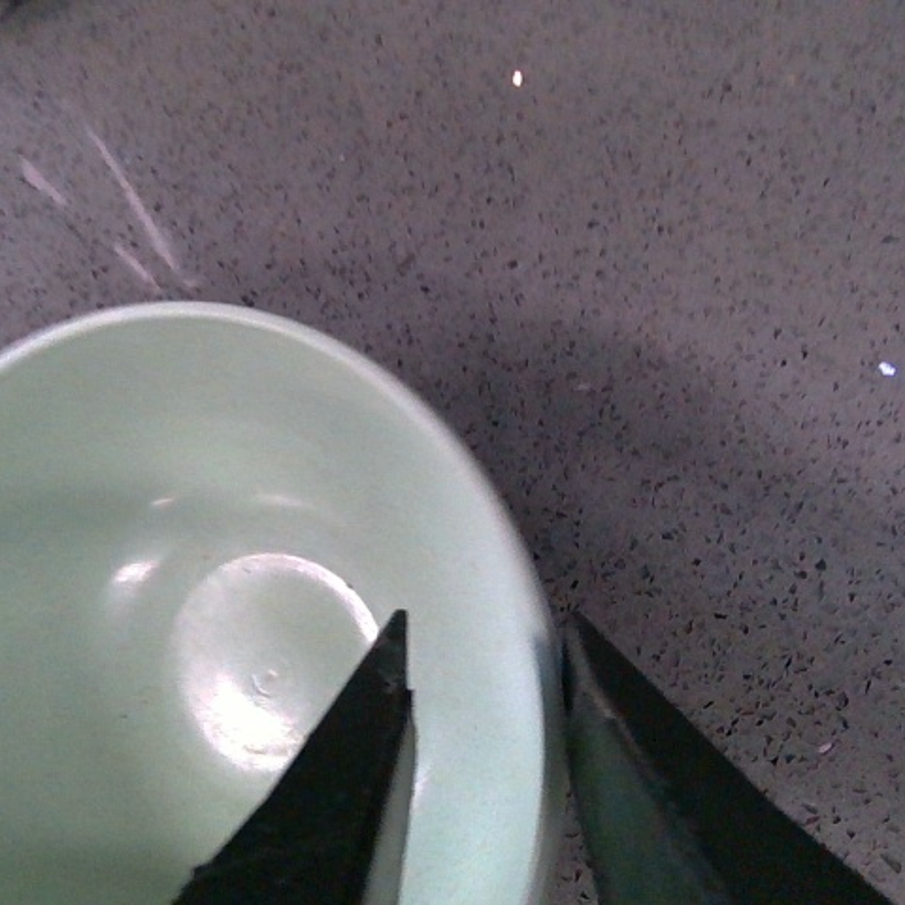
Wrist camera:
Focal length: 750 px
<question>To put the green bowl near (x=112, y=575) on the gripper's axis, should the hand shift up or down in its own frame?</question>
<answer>down</answer>
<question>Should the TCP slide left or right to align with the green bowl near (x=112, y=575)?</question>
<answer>left</answer>
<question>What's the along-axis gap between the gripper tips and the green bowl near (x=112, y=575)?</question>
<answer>5.2 centimeters</answer>
